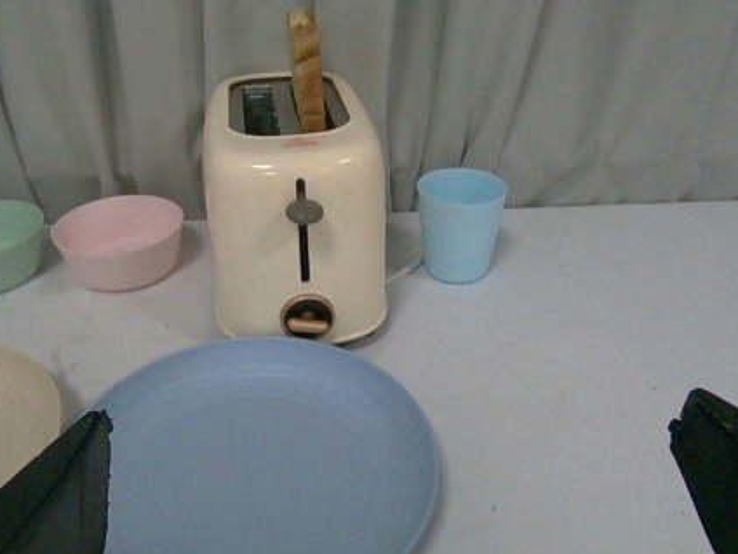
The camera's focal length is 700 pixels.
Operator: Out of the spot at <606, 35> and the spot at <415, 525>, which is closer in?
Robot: The spot at <415, 525>.
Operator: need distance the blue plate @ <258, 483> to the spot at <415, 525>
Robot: Approximately 101 millimetres.
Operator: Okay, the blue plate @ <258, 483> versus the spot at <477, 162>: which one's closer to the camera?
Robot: The blue plate @ <258, 483>.
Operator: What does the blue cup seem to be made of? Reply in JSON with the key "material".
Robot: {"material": "plastic"}
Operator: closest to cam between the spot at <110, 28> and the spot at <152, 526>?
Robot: The spot at <152, 526>.
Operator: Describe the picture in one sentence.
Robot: A cream toaster with a slice of bread sticking out stands on a white table in front of a grey curtain, with a blue plate, a blue cup, pink and green bowls and part of a beige plate around it, and dark gripper fingers at the lower edges.
